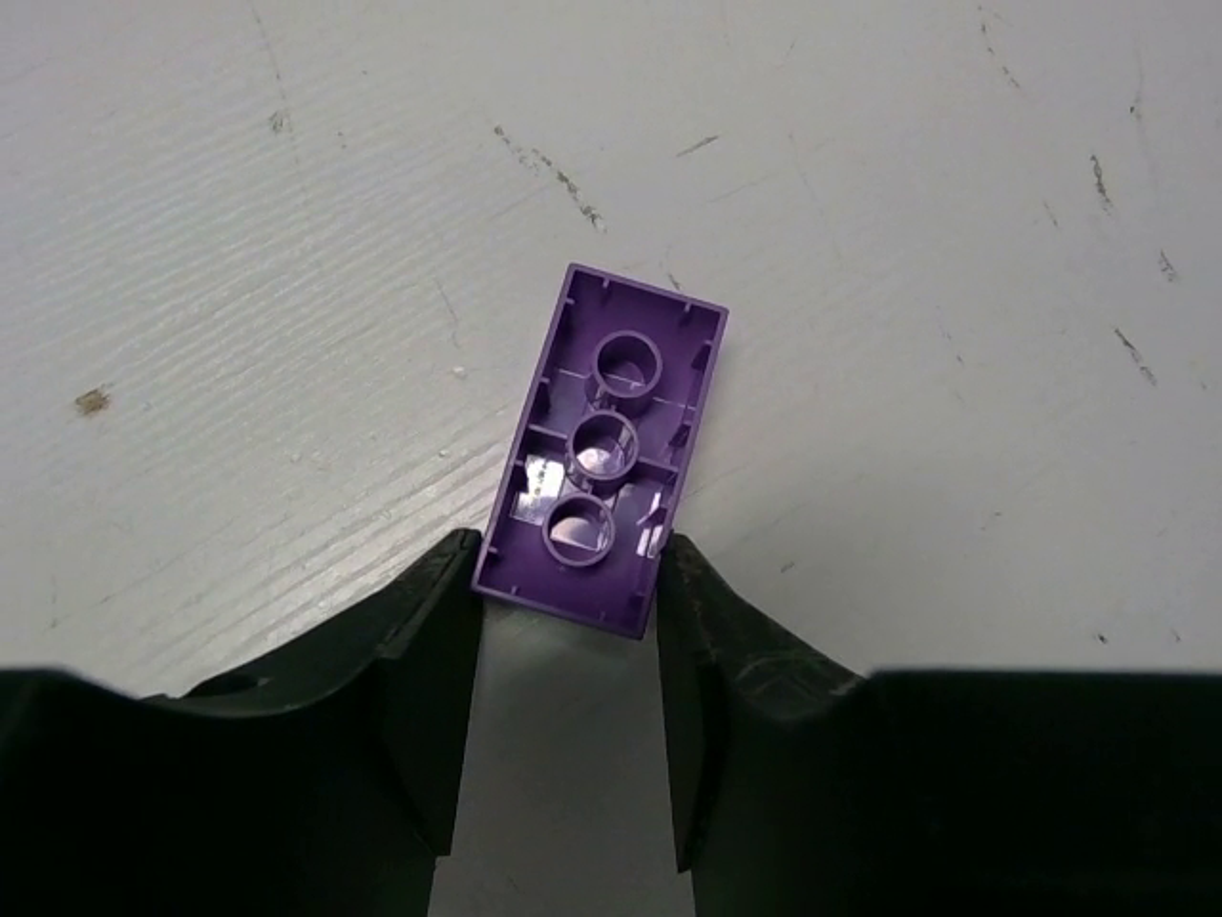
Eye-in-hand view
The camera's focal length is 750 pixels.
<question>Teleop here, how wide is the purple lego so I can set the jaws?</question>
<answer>1.2 inches</answer>
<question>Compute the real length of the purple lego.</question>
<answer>2.5 inches</answer>
